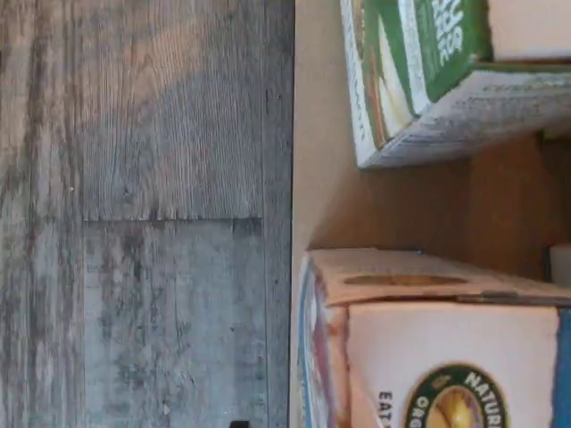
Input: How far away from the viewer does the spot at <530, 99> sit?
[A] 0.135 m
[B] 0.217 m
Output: [A]
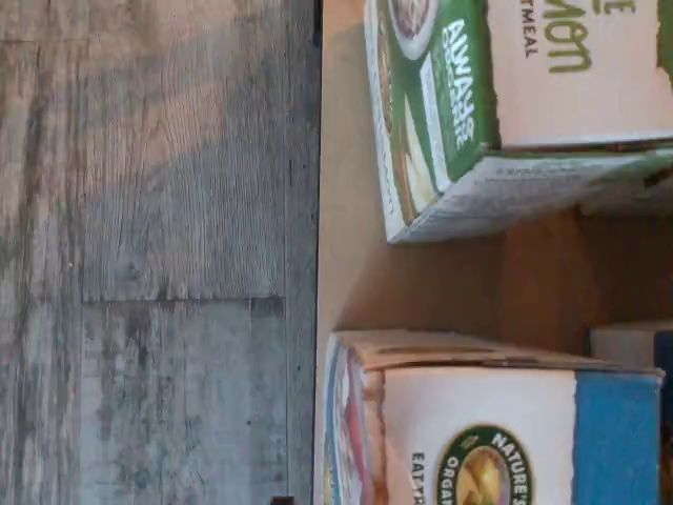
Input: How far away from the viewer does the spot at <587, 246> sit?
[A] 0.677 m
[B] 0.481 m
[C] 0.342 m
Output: [C]
